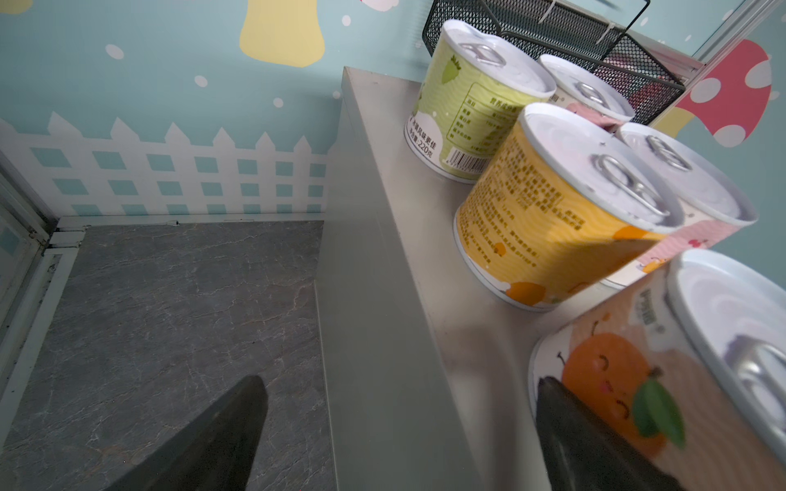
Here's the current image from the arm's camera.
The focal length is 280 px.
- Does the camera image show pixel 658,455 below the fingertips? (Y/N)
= Y
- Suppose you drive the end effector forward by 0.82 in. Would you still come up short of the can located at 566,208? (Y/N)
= Y
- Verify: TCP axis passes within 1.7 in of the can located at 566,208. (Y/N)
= N
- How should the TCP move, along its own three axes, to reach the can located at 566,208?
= right: 2.4 in, then up: 2.0 in, then forward: 1.2 in
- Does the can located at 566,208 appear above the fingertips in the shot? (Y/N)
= Y
